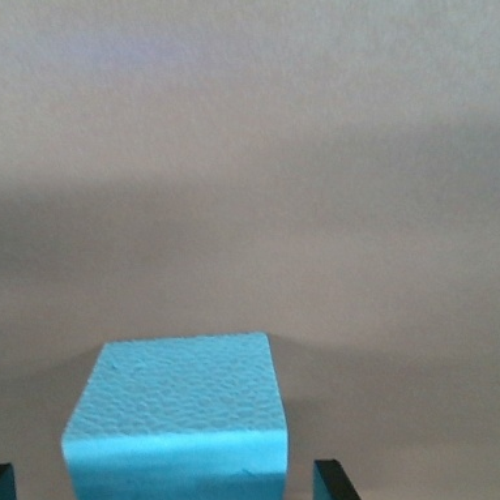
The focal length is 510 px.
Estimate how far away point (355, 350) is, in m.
0.182
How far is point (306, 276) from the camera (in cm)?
17.3
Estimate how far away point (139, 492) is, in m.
0.128
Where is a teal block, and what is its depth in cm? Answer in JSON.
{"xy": [178, 470], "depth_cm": 12.5}
